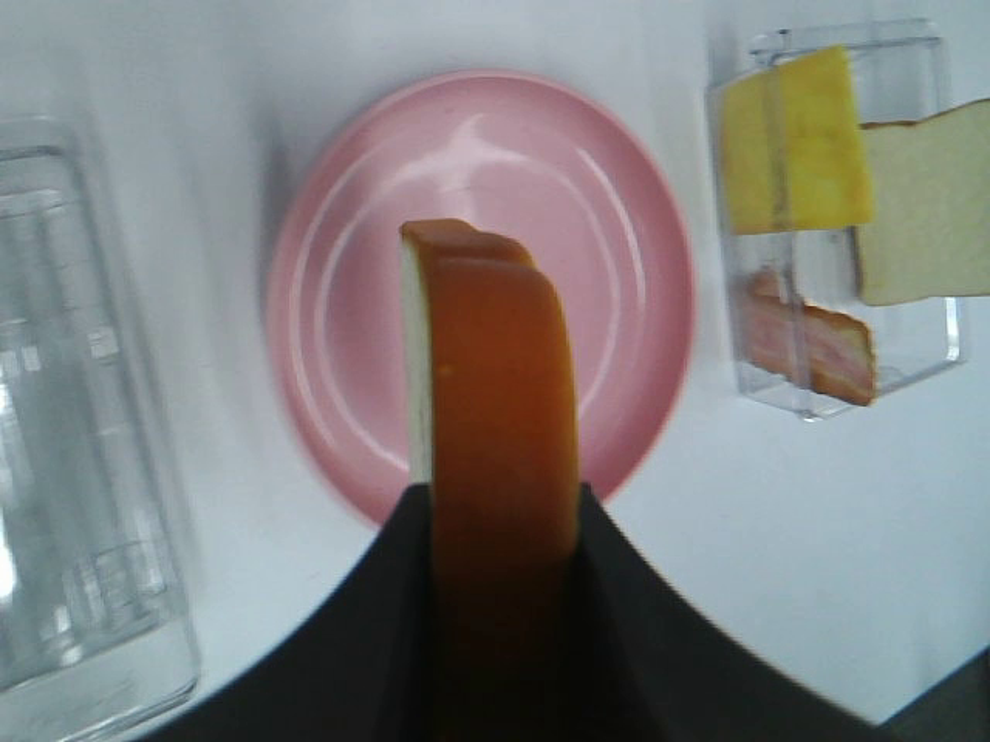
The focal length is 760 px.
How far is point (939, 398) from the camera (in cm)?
52.3
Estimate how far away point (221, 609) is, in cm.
31.3
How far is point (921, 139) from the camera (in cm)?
41.9
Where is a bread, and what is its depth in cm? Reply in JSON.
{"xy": [922, 248], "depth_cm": 43.0}
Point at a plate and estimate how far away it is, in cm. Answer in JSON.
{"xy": [506, 153], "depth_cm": 35.4}
